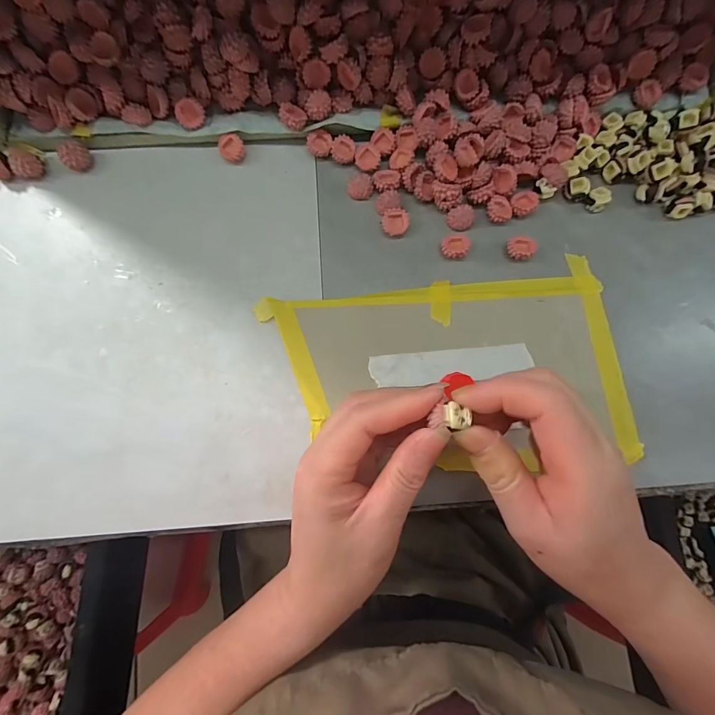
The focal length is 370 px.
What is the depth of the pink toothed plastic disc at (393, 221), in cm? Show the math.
Edges: (395, 208), (395, 237)
Actual size ≈ 2.2 cm
Size in the image = 237 - 208 = 29 px
Depth = focal length × actual size / size in the image = 370 × 2.2 / 29 = 28.1 cm
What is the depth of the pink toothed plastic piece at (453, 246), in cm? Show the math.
Edges: (440, 246), (470, 246)
Actual size ≈ 2.3 cm
Size in the image = 470 - 440 = 30 px
Depth = focal length × actual size / size in the image = 370 × 2.3 / 30 = 28.4 cm
